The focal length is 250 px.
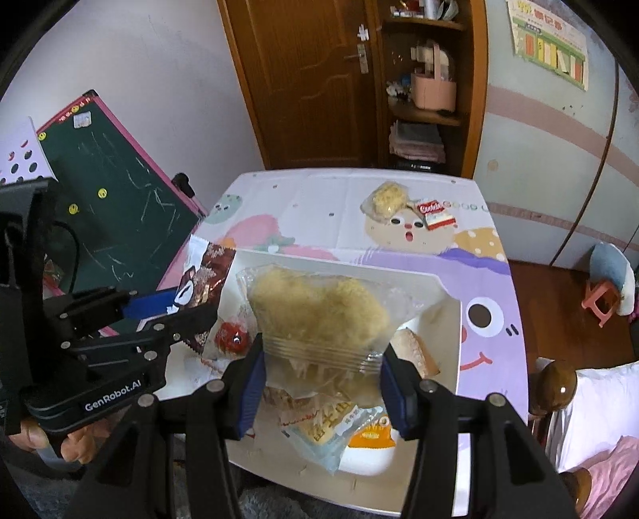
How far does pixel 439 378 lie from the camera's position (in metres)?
0.219

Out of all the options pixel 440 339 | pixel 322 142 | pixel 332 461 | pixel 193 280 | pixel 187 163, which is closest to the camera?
pixel 193 280

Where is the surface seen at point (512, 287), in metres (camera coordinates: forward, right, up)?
(0.313, 0.319, -0.021)

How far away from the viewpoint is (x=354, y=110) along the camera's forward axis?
1265 mm

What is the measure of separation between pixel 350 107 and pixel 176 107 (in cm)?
101.1

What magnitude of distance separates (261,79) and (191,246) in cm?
161.7

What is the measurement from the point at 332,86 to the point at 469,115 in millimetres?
907

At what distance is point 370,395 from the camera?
0.111m

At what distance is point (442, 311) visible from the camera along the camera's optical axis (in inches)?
10.70

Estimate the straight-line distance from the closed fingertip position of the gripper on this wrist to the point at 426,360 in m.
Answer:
0.153

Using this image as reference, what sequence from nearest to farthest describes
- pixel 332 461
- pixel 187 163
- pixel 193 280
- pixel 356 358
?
pixel 356 358
pixel 193 280
pixel 332 461
pixel 187 163

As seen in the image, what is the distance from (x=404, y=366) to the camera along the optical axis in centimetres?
9.2

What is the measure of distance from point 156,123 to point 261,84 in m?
0.818

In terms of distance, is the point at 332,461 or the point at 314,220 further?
the point at 314,220

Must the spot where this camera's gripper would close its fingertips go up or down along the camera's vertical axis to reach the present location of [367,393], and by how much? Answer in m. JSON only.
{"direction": "down", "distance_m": 0.022}

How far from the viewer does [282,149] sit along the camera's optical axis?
1.610 metres

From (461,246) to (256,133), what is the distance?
1644 millimetres

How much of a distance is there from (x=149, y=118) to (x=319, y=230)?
0.960 metres

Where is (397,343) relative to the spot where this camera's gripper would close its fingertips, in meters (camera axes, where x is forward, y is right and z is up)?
(0.106, 0.078, -0.033)

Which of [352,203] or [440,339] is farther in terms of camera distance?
[352,203]

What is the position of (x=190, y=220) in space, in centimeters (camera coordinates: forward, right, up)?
(73.7, -44.1, 18.5)

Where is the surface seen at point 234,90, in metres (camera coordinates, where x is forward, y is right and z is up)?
(1.158, -0.548, 1.182)

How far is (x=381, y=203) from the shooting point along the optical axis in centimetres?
43.9

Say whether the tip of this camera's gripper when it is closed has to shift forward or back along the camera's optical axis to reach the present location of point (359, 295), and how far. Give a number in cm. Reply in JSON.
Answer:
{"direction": "back", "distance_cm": 2.1}

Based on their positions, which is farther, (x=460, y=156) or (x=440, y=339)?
(x=460, y=156)

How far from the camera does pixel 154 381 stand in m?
0.087

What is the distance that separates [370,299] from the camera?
10.7 centimetres
